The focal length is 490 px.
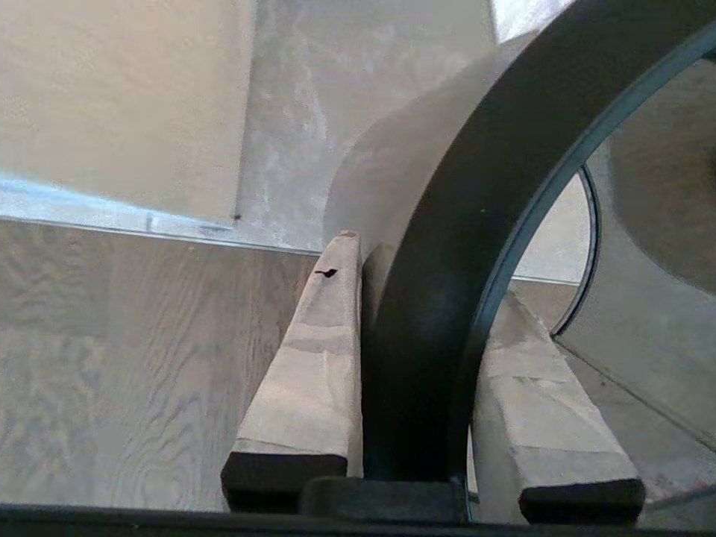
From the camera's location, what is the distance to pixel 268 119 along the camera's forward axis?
63.1 centimetres

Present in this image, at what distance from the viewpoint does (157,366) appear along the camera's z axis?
62.2 cm

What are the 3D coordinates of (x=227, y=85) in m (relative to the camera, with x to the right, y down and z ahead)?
(-0.167, -0.234, 0.622)

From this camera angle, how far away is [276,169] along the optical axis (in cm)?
63.5

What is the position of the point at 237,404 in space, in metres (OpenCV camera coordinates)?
(-0.159, 0.180, 0.635)

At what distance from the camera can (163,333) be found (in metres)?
0.622

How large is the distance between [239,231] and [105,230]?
0.166m

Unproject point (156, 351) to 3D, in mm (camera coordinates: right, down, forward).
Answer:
(-259, 107, 621)

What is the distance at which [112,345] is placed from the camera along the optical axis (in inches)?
24.13

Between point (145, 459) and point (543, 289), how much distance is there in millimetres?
588

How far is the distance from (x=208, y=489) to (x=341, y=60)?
59.7 centimetres

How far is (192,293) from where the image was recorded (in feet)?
2.053

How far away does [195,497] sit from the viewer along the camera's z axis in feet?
2.079

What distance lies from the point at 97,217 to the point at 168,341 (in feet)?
0.588

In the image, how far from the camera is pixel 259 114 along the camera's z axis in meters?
0.629

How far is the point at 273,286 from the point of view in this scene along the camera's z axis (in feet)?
2.095

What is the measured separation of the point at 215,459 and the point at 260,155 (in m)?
0.403

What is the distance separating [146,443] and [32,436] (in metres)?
0.137
